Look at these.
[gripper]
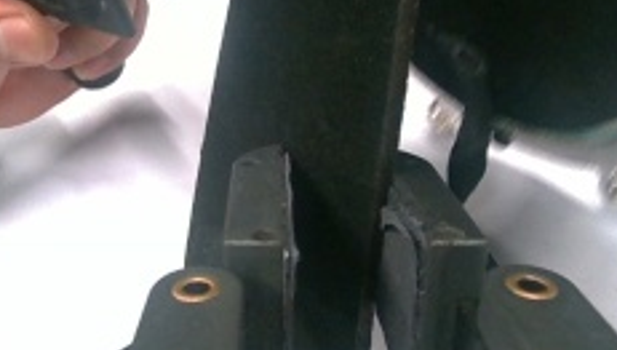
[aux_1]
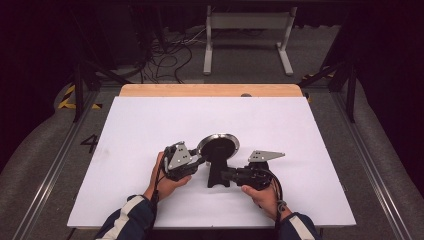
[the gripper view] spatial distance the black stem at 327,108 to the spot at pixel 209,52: 20.1 centimeters.
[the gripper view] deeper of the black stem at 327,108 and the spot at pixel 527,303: The black stem at 327,108.
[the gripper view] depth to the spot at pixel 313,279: 9.1 centimeters.
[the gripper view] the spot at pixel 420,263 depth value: 6.8 centimeters.
